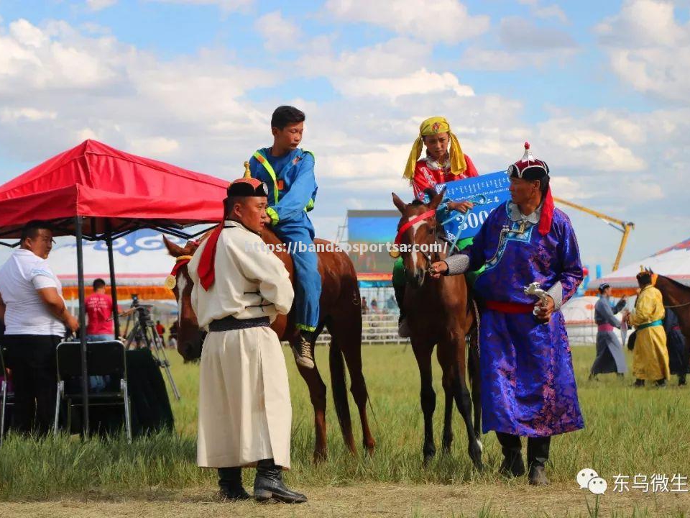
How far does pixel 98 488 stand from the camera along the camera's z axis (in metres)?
7.02

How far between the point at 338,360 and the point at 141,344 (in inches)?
562

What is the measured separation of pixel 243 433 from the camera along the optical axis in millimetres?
6043

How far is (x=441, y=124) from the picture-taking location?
328 inches

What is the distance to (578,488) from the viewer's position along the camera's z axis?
6.67 metres

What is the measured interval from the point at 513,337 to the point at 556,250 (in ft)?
2.21

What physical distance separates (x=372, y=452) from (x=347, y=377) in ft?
26.8

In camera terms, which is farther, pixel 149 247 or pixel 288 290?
pixel 149 247

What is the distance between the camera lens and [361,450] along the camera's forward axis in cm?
831

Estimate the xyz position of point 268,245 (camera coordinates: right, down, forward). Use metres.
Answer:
(-0.56, -0.10, 7.36)

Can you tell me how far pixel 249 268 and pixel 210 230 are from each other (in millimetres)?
1156

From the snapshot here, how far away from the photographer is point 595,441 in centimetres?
839

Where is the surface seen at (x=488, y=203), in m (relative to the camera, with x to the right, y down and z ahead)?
(1.16, -0.45, 8.15)

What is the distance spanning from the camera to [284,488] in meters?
6.22

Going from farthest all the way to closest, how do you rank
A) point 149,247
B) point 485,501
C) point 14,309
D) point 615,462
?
point 149,247
point 14,309
point 615,462
point 485,501

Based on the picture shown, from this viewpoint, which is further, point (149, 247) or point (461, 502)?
point (149, 247)

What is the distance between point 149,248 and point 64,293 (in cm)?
290

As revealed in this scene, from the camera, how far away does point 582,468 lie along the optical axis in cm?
713

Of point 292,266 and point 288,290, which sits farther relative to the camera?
point 292,266

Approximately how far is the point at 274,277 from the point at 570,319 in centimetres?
3294

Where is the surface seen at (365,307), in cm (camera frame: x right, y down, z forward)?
(87, 205, 4253)

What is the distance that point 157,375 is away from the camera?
945 cm

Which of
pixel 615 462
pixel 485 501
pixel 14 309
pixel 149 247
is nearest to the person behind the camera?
pixel 485 501
